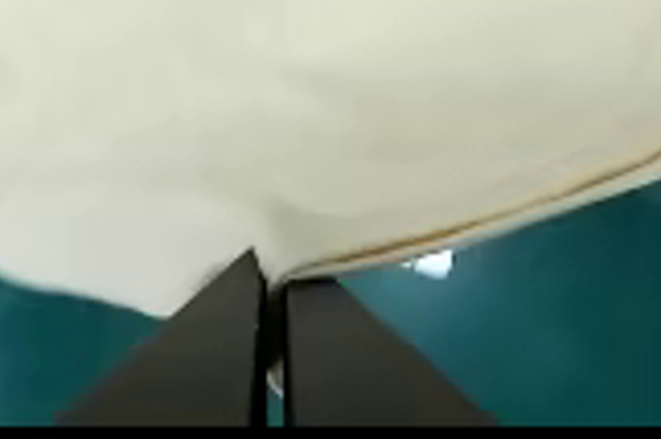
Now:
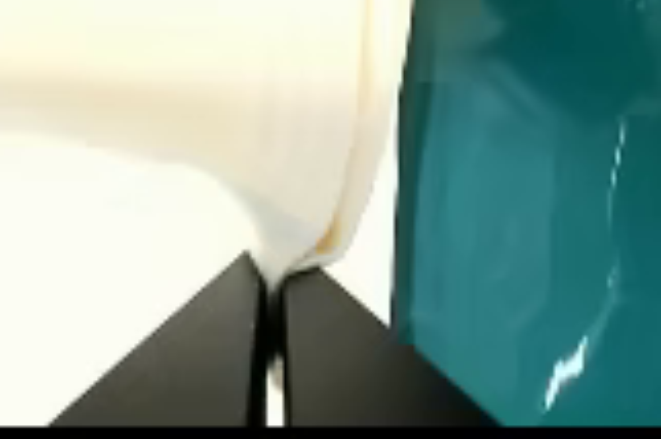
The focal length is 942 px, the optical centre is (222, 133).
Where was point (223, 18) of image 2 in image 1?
out of view
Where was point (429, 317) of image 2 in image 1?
out of view
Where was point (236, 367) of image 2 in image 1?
on the gripper
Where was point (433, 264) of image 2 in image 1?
out of view
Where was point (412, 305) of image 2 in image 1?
out of view
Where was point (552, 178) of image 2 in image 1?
out of view
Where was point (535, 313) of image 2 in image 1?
out of view
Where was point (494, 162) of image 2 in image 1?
out of view
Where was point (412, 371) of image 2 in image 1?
on the gripper
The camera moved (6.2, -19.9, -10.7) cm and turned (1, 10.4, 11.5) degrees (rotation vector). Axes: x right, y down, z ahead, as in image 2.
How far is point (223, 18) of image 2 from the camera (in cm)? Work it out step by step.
Same point in image 1: out of view, so can't triangulate
Estimated depth ≈ 20.6 cm
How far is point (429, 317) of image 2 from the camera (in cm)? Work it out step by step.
Same point in image 1: out of view, so can't triangulate
Estimated depth ≈ 21.5 cm
